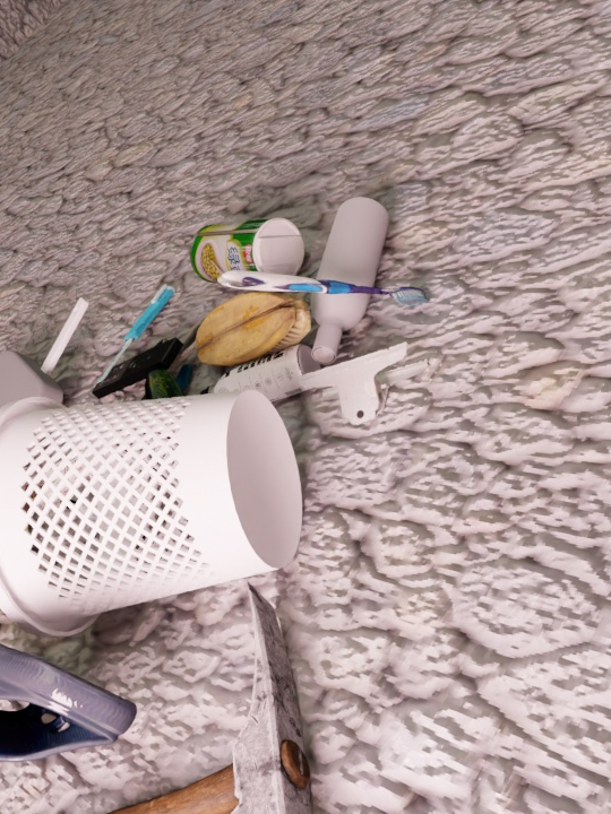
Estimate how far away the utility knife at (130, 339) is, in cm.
118.0
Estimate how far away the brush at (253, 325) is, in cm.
96.5
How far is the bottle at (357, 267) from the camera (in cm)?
95.7
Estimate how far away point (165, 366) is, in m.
1.073
